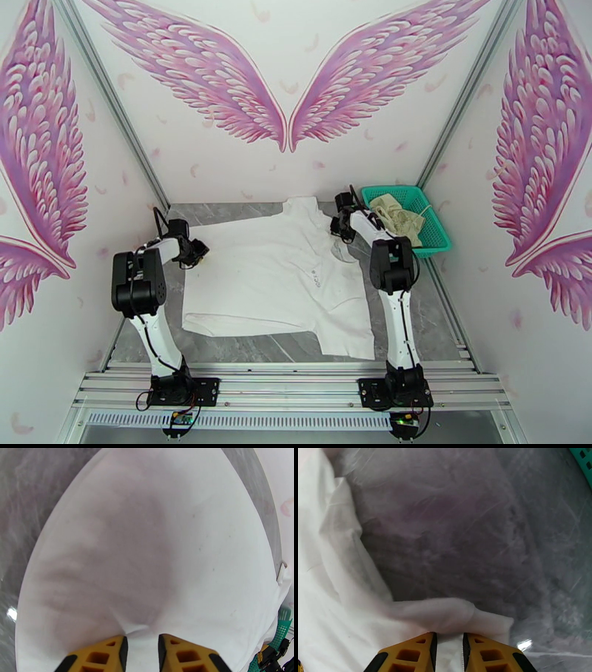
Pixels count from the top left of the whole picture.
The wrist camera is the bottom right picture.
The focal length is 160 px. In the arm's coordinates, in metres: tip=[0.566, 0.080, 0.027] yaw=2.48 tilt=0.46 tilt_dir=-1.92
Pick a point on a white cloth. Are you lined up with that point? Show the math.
White cloth: pixel (445, 613)
Where the gripper would land: (453, 636)
Offset right in the image ≈ -0.005 m
Offset up in the image ≈ 0.016 m
Image right, in the arm's axes = (cos(yaw), sin(yaw)) = (cos(2.48), sin(2.48)) = (-0.789, 0.614)
Image up, in the arm's axes = (-sin(yaw), cos(yaw)) = (-0.614, -0.789)
Move = offset right · image right + offset up · image up = -0.005 · (-0.789, 0.614) + 0.016 · (-0.614, -0.789) = (-0.006, -0.016) m
New position = tip + move = (0.566, 0.080) + (-0.006, -0.016) = (0.560, 0.064) m
Length of the move = √((-0.006)² + (-0.016)²) = 0.017 m
Lined up (within 0.02 m)? 0.017 < 0.02, so yes
